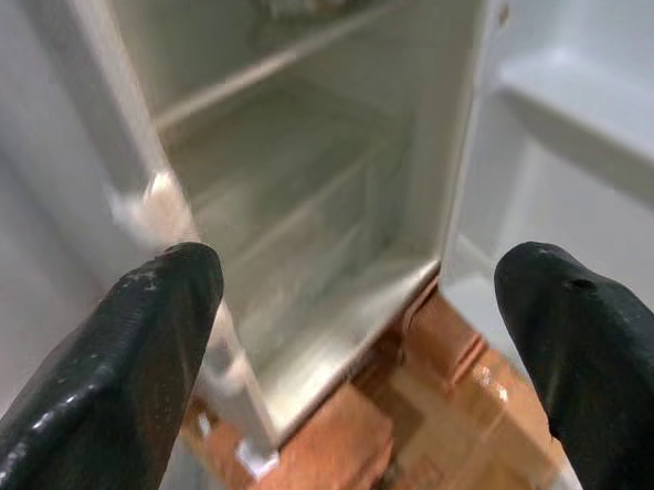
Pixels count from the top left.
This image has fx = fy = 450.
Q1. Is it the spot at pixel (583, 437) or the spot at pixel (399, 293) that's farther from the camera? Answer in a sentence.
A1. The spot at pixel (399, 293), it's more distant.

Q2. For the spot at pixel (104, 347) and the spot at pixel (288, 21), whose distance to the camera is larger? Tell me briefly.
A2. Farther: the spot at pixel (288, 21)

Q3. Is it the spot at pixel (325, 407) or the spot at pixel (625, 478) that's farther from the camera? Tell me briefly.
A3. The spot at pixel (325, 407).

